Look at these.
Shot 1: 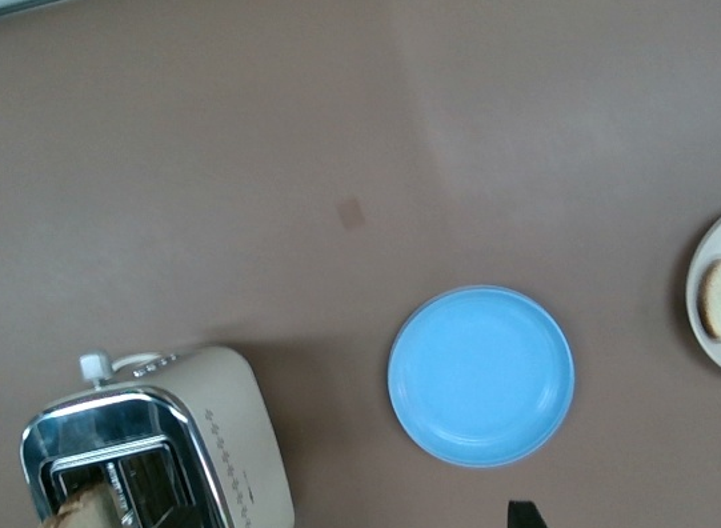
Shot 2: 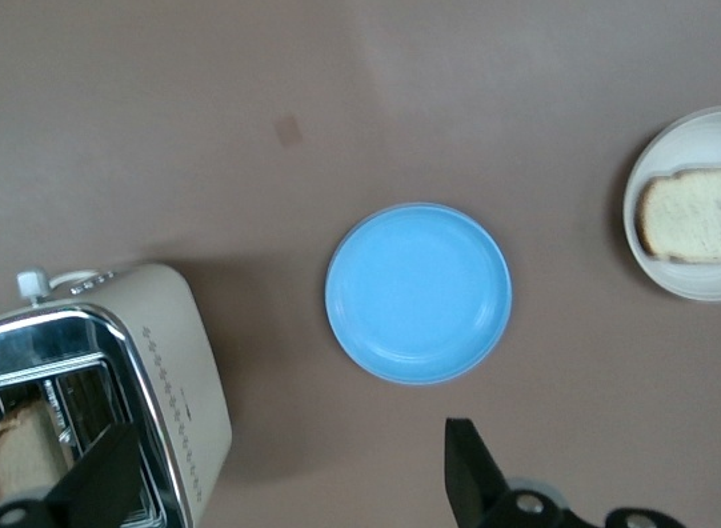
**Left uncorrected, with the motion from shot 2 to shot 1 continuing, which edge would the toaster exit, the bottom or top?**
bottom

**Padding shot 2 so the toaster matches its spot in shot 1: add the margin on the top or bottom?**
top

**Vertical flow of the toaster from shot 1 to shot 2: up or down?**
up

